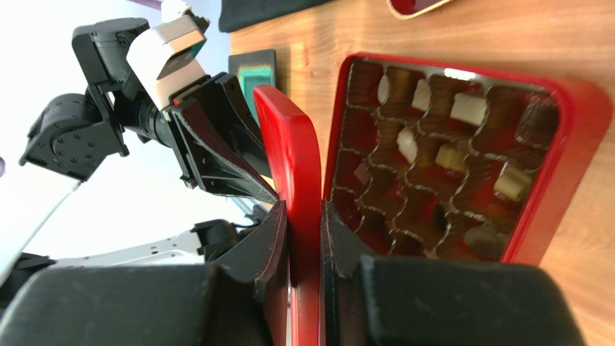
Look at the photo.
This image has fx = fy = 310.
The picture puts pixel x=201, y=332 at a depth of 3.3 centimeters.
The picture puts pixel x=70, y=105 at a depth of 31.0 centimeters.
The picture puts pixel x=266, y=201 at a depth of 29.7 centimeters.
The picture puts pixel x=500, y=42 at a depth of 21.9 centimeters.
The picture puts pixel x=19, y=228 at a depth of 32.7 centimeters.
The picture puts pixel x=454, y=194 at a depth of 22.2 centimeters.
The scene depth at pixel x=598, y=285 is 19.0 centimeters.
